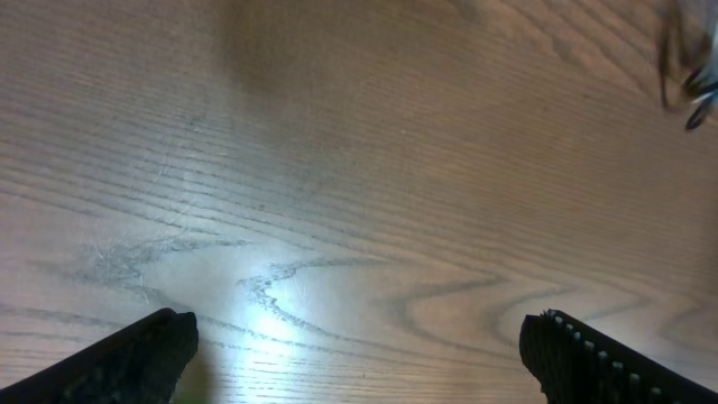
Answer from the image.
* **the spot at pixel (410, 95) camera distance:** 0.25 meters
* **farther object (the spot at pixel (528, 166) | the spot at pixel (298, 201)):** The spot at pixel (528, 166)
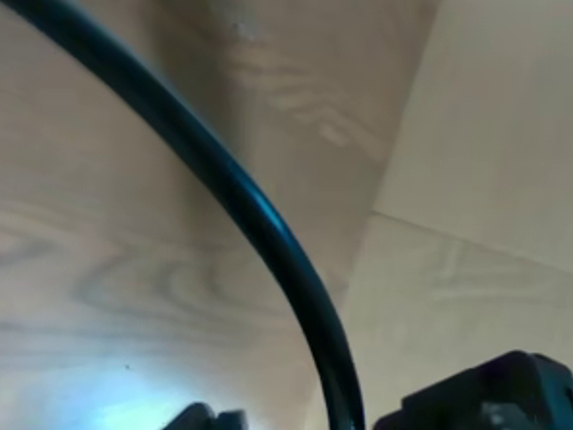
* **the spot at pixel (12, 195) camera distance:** 0.43 meters
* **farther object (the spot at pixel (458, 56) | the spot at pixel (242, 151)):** The spot at pixel (458, 56)
